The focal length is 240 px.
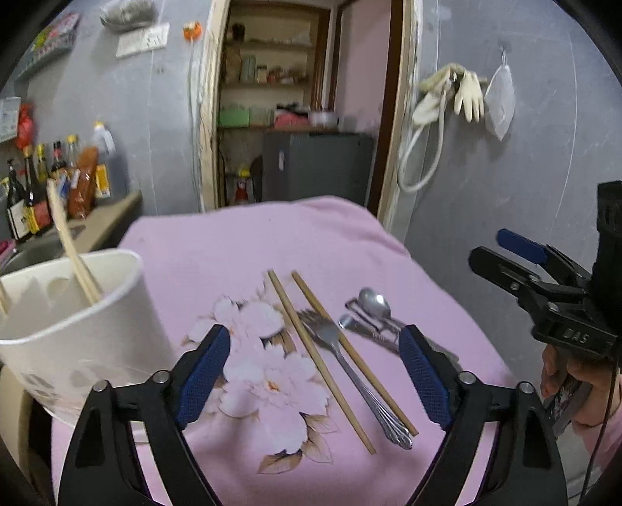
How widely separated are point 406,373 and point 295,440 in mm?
118

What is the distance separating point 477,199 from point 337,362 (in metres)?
0.770

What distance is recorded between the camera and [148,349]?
0.094 meters

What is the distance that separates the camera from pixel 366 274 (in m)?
0.317

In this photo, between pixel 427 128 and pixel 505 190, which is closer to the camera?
pixel 505 190

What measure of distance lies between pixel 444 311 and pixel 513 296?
56.9 cm

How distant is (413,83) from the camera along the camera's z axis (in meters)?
0.669

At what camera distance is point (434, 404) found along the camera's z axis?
6.7cm

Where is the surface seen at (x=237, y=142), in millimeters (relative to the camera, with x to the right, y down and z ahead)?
(-623, -1005, 1748)

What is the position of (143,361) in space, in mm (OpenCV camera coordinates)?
(-85, 50, 91)

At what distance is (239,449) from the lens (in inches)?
4.91

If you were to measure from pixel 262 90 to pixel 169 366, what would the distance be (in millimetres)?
2094

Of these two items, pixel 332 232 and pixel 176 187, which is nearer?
pixel 332 232

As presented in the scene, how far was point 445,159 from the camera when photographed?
75.0cm

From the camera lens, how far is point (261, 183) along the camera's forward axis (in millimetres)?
1597

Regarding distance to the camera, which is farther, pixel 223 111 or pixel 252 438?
pixel 223 111

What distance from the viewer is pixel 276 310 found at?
25.0 cm

